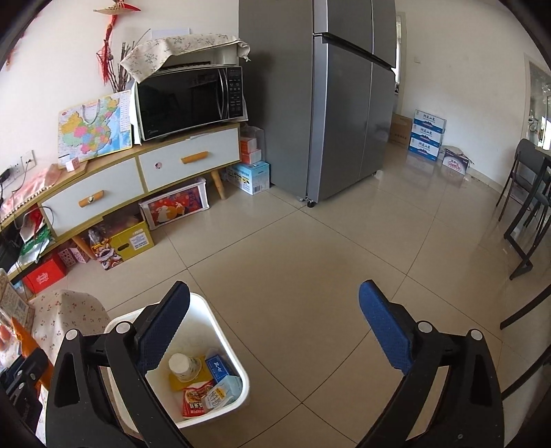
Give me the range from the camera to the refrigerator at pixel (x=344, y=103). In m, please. 0.804
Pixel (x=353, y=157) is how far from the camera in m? 1.070
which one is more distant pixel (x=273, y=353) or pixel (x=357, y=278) pixel (x=357, y=278)
